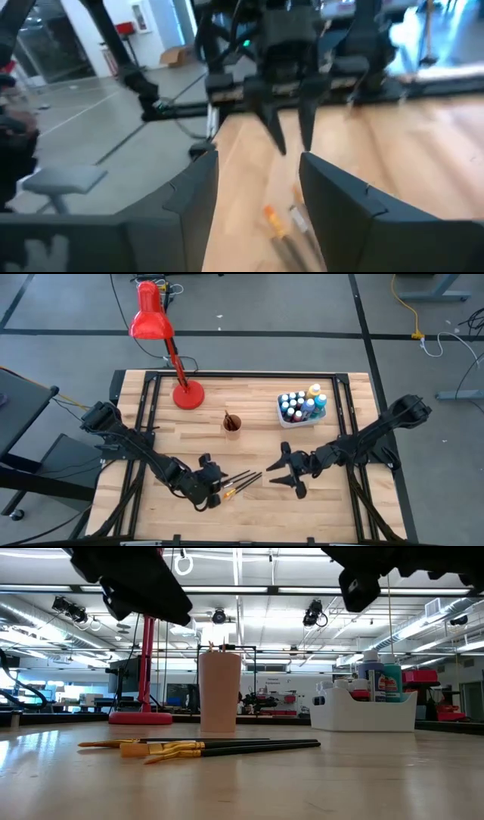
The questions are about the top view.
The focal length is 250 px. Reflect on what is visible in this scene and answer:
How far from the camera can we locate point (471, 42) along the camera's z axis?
9.912 feet

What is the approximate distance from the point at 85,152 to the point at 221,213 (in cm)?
262.4

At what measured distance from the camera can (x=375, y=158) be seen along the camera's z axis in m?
0.40

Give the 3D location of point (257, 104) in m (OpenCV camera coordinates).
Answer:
(0.020, -0.036, 0.279)

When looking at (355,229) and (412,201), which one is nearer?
(355,229)

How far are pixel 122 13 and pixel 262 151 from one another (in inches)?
206.64

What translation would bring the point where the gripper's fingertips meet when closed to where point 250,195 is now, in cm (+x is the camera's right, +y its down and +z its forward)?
(0.6, 7.5, 27.8)

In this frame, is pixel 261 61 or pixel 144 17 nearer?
pixel 261 61

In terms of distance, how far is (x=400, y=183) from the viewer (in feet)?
1.14

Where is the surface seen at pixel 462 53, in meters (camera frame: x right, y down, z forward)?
(2.551, -0.959, 2.789)

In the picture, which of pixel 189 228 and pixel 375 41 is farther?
pixel 375 41

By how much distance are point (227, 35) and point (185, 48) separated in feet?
15.63

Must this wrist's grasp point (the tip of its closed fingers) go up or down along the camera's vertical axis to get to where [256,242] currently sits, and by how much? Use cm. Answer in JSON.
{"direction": "down", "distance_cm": 11.7}

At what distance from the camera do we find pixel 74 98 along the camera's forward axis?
4543 millimetres

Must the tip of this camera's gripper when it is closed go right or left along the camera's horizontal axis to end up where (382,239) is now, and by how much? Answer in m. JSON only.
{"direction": "right", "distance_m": 0.021}

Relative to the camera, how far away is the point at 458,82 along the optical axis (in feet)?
1.77

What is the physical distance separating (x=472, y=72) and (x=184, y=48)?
16.258 feet

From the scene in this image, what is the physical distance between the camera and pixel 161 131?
2590 mm

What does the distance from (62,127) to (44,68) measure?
2323 millimetres

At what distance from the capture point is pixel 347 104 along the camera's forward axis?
581mm

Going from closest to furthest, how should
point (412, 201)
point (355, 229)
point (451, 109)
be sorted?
1. point (355, 229)
2. point (412, 201)
3. point (451, 109)

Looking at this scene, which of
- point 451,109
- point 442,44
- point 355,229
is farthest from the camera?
point 442,44

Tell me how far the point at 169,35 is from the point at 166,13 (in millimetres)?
414

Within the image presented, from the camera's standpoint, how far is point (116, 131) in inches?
110.15

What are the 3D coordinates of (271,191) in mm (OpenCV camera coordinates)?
(50, 85, 388)

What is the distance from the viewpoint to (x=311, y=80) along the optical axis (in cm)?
27.0

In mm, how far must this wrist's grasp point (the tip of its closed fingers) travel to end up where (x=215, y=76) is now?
195
